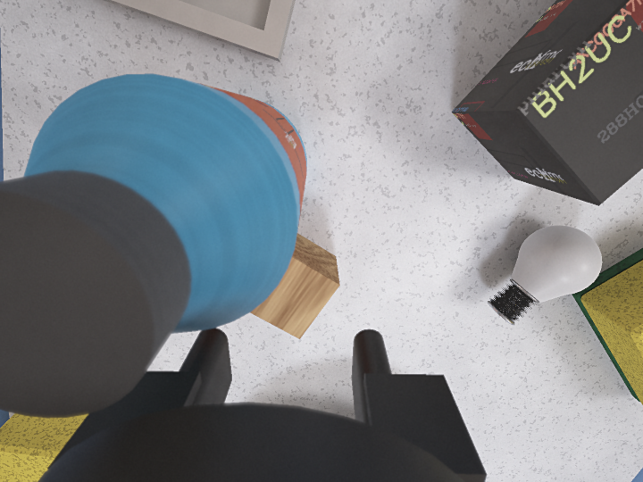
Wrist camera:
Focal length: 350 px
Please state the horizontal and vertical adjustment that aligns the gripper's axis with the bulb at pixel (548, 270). 11.0 cm to the right and 0.5 cm up.
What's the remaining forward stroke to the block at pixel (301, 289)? 4.5 cm ahead.
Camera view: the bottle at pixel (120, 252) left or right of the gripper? Left, no doubt.
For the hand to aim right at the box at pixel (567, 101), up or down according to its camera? Looks like up.
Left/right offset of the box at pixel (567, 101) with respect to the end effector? It's 8.4 cm to the right.
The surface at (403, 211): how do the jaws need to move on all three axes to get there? The fingertips need to go 4.9 cm to the right, 2.4 cm up and 8.0 cm forward.
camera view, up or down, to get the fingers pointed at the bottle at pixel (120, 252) The gripper should go up.
